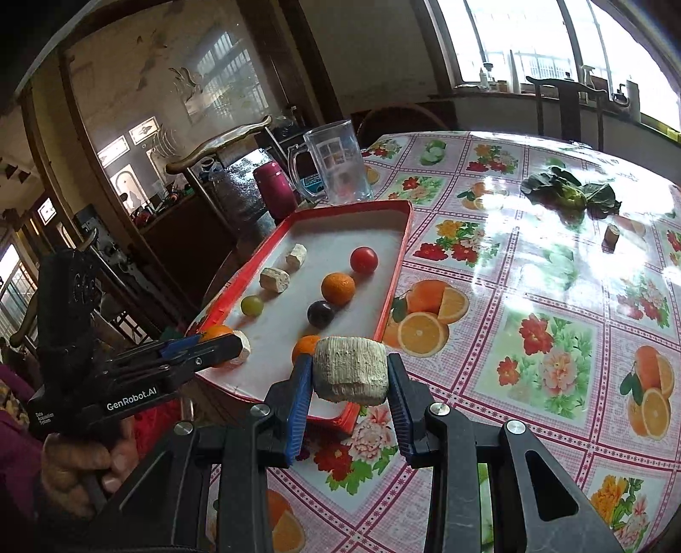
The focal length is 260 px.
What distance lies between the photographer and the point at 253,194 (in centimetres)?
75.7

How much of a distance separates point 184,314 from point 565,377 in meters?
1.455

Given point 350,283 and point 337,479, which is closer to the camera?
point 337,479

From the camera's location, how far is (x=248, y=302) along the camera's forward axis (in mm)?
293

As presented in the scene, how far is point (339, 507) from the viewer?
0.135 meters

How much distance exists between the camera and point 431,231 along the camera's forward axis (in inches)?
12.80

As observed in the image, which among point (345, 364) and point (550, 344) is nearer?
point (345, 364)

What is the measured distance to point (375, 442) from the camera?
16.5 cm

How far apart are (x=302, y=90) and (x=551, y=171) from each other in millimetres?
1587

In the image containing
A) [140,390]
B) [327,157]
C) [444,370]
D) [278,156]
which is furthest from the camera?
[278,156]

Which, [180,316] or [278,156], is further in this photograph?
[180,316]

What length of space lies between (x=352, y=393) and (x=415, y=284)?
0.611 feet

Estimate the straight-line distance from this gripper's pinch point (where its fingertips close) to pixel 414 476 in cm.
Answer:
9.6

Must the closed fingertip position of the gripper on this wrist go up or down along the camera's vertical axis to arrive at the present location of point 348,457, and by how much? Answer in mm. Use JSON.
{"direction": "down", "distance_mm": 82}

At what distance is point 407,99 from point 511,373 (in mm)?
1814

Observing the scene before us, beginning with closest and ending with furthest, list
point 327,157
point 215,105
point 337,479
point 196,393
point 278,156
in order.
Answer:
point 337,479 → point 196,393 → point 327,157 → point 278,156 → point 215,105

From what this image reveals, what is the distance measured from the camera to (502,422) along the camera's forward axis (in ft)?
0.473

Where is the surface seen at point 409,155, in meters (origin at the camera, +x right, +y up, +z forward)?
(0.128, 0.283, 0.480)

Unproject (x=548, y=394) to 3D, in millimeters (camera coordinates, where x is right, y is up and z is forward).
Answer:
(150, -76, 142)

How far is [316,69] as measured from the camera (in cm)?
130.1

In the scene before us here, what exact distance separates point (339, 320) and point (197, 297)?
121.3cm

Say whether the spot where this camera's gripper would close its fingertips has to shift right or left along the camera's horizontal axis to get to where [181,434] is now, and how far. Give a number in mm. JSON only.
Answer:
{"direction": "left", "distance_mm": 52}

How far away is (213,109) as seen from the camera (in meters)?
1.115

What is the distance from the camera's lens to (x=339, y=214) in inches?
15.56

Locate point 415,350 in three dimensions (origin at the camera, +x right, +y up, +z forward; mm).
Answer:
(57, -48, 212)

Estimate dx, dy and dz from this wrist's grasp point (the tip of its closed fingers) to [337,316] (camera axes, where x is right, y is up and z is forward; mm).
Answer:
(-11, 13, 135)

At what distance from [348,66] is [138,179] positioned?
1.529m
